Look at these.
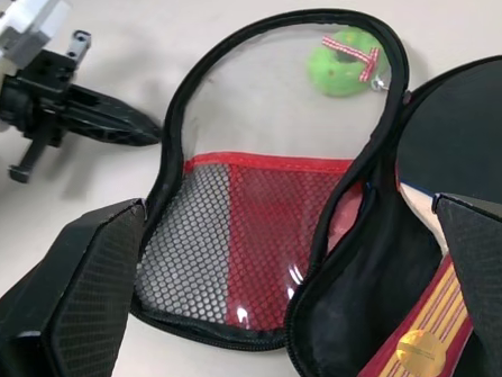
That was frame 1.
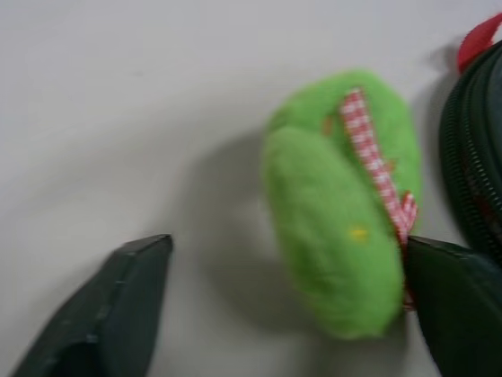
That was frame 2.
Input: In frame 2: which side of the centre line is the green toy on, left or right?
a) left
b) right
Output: b
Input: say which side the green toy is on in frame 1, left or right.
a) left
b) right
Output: b
